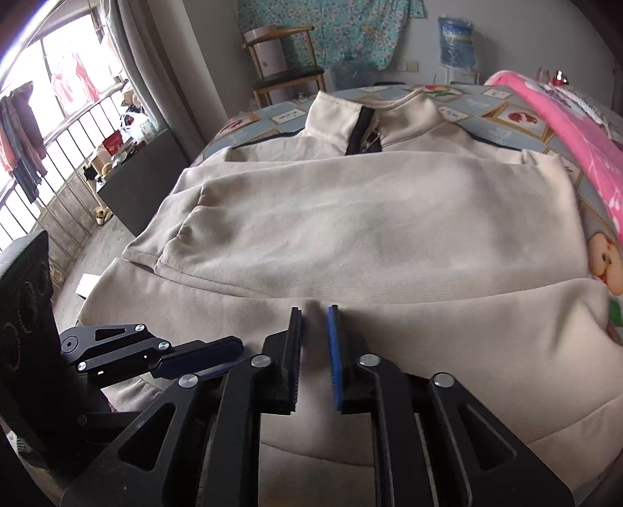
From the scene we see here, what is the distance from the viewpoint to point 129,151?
93.0cm

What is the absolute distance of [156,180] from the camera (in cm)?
112.5

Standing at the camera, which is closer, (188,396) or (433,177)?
(188,396)

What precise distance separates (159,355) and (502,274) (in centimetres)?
19.8

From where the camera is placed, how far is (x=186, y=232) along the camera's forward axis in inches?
7.98

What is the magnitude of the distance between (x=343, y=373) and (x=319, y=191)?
0.168 meters

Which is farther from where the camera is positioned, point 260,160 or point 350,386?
point 260,160

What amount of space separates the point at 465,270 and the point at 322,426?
0.113 metres

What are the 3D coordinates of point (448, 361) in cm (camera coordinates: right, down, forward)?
(6.5, 5.3, 9.8)

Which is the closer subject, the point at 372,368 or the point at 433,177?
the point at 372,368

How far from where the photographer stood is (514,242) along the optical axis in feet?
0.417

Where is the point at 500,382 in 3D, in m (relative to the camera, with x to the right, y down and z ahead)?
(0.095, 0.066, 0.084)

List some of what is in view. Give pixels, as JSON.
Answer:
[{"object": "pink blanket", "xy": [564, 132]}]

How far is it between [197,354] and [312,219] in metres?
0.131

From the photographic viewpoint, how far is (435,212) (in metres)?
0.160

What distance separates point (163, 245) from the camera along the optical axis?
19.0 cm

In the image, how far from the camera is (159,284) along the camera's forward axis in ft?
0.565

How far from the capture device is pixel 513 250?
123 millimetres
